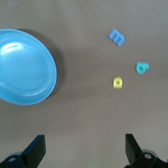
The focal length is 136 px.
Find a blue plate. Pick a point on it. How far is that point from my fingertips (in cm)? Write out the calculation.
Where the fingertips would meet: pixel (85, 136), depth ≈ 16.4 cm
Blue plate: pixel (16, 67), depth ≈ 35.9 cm
Ahead = object depth − fingertip depth = 35.9 − 16.4 = 19.5 cm
Right of the fingertips ≈ -19.7 cm
Down from the fingertips ≈ -11.2 cm
Distance = √(ahead² + right² + down²) = √(19.5² + (-19.7)² + (-11.2)²) = 29.9 cm
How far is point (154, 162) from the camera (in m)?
0.097
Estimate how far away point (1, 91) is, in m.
0.373
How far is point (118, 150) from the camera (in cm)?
48.9
